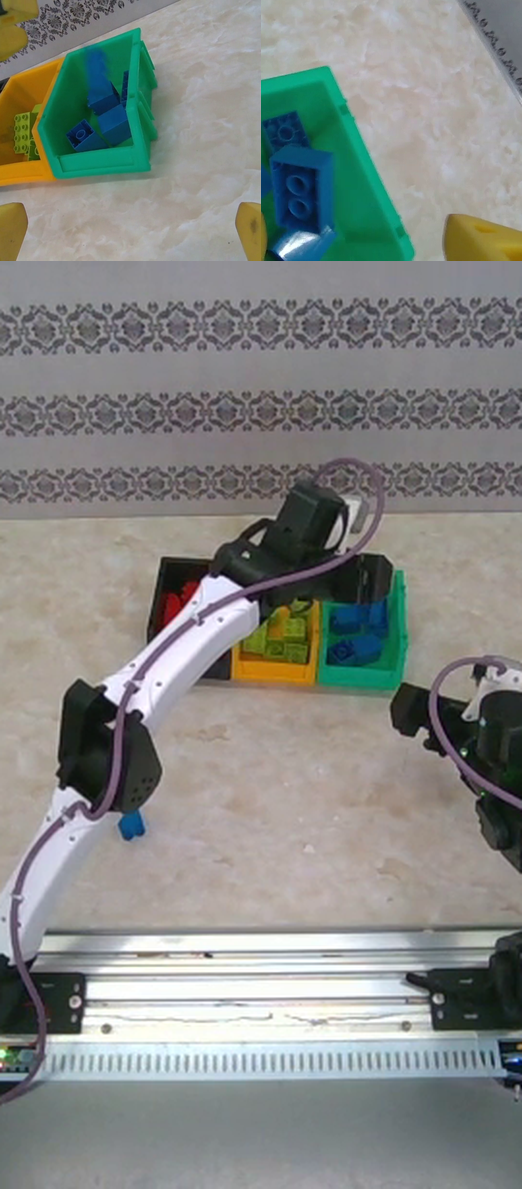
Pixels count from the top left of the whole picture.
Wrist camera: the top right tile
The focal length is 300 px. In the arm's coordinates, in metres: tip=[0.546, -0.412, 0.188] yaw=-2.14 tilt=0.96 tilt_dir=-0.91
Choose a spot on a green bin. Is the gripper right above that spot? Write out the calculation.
Green bin: at (361, 185)
Where the gripper would land: (270, 240)
Offset right in the image ≈ 0.051 m
Offset up in the image ≈ 0.036 m
Image right, in the arm's axes = (cos(yaw), sin(yaw)) = (cos(-2.14), sin(-2.14)) = (-0.539, -0.842)
Image up, in the arm's axes = (-sin(yaw), cos(yaw)) = (0.842, -0.539)
Move = offset right · image right + offset up · image up = 0.051 · (-0.539, -0.842) + 0.036 · (0.842, -0.539) = (0.003, -0.062) m
New position = tip + move = (0.546, -0.412) + (0.003, -0.062) = (0.549, -0.474) m
Length of the move = √(0.003² + (-0.062)²) = 0.062 m
Lined up (within 0.02 m)? 0.062 ≥ 0.02, so no
